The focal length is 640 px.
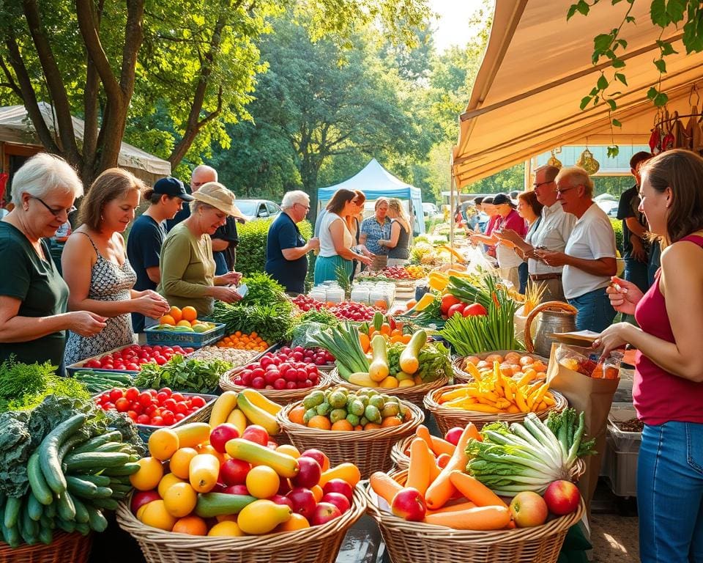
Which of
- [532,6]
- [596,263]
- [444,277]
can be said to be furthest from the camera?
[444,277]

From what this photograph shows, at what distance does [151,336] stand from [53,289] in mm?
1338

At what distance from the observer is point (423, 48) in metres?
72.3

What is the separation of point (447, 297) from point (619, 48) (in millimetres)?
2609

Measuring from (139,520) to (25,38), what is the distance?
1020cm

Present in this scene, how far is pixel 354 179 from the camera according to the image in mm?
20781

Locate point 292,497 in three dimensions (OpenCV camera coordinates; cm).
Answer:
(-16, 60, 178)

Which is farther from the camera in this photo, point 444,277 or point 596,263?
point 444,277

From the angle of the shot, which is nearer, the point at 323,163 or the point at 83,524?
the point at 83,524

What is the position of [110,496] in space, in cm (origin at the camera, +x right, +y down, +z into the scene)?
(-67, 60, 179)

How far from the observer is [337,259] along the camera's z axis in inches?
309

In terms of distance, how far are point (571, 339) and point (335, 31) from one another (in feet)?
38.6

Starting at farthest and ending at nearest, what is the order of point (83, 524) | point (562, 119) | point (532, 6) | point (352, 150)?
1. point (352, 150)
2. point (562, 119)
3. point (532, 6)
4. point (83, 524)

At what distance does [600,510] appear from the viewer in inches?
146

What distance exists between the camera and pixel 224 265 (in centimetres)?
693

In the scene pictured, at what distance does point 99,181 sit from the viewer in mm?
3820

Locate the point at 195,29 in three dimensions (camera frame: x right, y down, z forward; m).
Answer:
(-2.66, -4.30, 11.02)

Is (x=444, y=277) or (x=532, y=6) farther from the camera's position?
(x=444, y=277)

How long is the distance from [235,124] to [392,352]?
29.3 metres

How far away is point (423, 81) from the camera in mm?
68750

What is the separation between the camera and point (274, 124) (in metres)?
32.2

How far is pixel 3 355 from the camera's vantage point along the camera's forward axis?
2887mm

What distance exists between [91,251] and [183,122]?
33.3 feet
